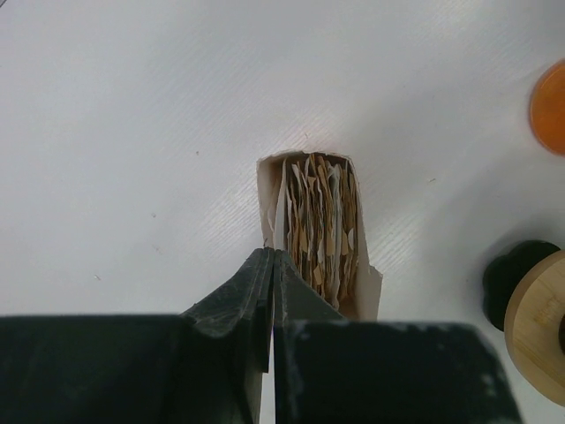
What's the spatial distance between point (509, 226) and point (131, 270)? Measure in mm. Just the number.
368
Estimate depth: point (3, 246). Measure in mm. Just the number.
356
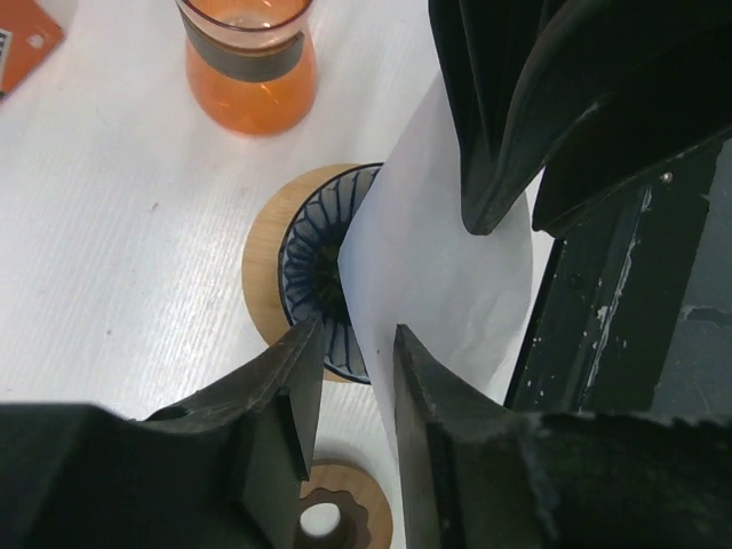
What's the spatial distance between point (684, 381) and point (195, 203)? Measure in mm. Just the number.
446
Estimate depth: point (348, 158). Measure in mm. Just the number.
339
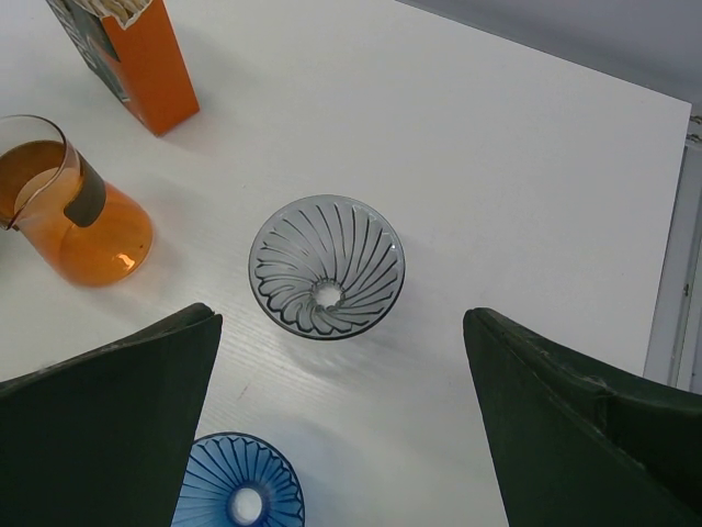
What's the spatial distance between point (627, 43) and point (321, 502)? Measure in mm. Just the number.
571
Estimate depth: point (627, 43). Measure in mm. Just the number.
486
